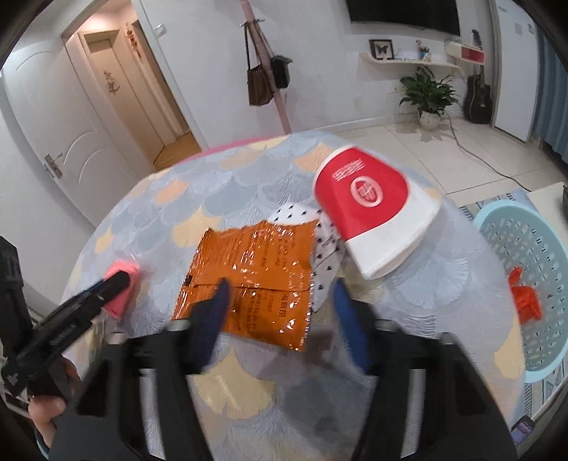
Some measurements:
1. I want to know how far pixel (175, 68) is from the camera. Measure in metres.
1.059
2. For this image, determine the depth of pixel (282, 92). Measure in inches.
52.0
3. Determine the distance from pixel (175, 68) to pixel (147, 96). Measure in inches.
63.9
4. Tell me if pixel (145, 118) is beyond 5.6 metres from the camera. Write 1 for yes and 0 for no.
0
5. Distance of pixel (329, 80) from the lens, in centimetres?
126.2
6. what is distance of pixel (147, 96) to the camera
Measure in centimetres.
208.0
